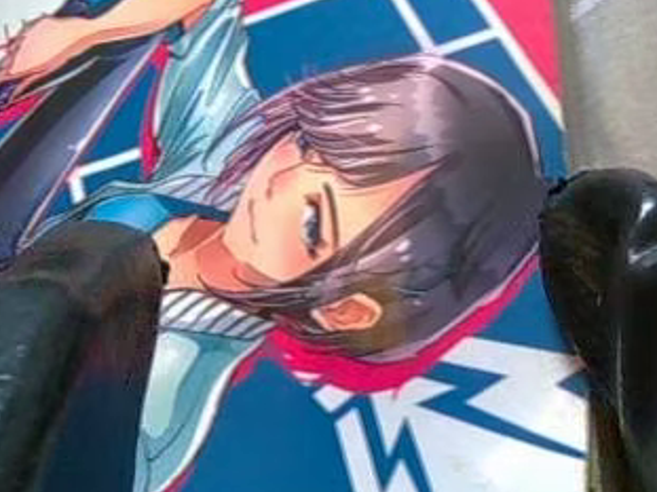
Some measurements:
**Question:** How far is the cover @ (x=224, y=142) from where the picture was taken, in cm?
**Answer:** approx. 15.2 centimeters

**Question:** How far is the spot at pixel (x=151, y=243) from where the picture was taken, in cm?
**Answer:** approx. 10.2 centimeters

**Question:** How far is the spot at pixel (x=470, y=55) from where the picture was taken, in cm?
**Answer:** approx. 12.9 centimeters

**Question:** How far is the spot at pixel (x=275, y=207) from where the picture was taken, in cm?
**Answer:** approx. 13.9 centimeters

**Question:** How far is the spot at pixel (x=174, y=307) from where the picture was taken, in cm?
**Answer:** approx. 14.2 centimeters

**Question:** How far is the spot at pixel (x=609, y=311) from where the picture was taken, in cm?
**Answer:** approx. 9.3 centimeters

